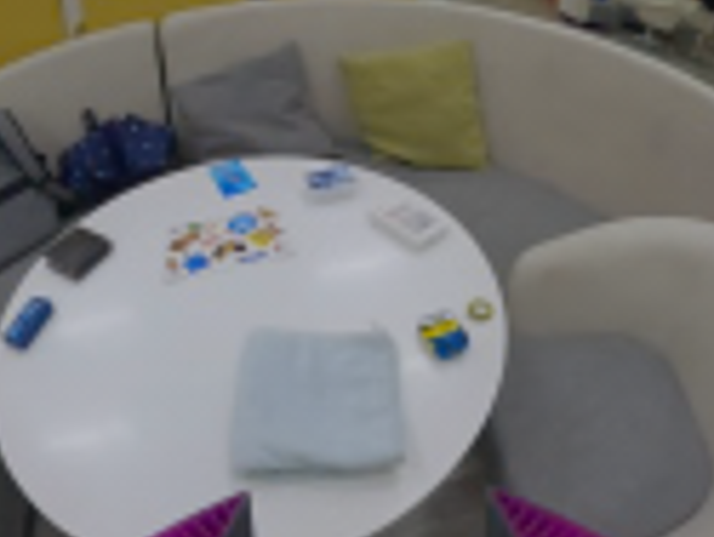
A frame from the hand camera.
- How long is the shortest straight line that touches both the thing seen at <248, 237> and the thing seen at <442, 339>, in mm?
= 256
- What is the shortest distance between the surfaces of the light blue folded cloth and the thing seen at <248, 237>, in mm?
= 161
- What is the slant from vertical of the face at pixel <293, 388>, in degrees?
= 89
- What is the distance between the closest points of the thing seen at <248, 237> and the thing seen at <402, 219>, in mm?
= 148
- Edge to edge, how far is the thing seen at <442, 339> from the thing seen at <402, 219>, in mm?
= 168
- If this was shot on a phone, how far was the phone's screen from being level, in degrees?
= 47
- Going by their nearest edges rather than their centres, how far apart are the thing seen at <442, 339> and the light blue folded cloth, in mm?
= 41
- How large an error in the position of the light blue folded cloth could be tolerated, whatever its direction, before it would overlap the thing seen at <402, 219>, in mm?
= 192
